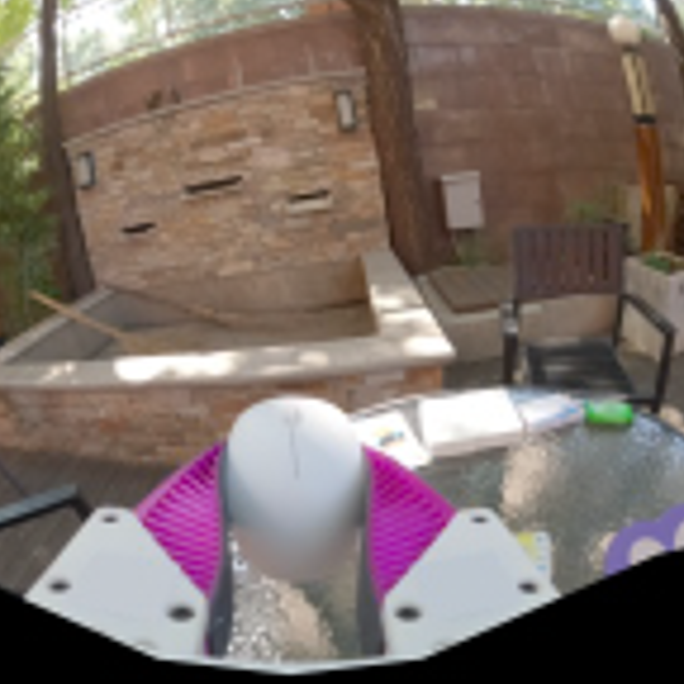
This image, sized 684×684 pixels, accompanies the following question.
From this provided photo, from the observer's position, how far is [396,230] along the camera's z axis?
10.154ft

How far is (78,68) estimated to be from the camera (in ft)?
8.754

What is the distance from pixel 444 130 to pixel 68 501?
346.2cm

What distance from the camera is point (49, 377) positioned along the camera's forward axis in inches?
64.39

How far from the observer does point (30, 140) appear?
7.599 feet

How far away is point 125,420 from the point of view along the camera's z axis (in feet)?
5.352

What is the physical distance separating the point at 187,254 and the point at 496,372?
8.238 ft

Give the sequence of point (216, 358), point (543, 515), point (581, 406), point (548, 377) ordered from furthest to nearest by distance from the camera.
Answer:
point (216, 358), point (548, 377), point (581, 406), point (543, 515)

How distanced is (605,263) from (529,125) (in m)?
2.413

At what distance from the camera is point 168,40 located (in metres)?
2.663

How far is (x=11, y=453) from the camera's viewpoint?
1.758 metres

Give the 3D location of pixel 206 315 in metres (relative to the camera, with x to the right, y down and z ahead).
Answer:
(-1.095, -0.203, 3.256)

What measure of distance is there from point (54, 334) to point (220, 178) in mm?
1738

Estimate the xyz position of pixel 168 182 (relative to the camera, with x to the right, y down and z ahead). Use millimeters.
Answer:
(-1376, -1267, 2954)

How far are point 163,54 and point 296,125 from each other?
143.7 centimetres

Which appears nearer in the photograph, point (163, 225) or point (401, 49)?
point (401, 49)

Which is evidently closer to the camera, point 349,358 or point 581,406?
point 581,406

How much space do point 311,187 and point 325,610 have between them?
301.0cm

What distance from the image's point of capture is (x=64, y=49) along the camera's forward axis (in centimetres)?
255.6

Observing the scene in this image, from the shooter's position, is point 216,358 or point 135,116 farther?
point 135,116

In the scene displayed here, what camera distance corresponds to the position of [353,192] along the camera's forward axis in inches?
119.00

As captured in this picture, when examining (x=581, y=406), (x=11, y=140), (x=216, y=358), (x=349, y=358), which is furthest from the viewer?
(x=11, y=140)

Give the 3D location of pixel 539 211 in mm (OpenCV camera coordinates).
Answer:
(1818, -1115, 3323)
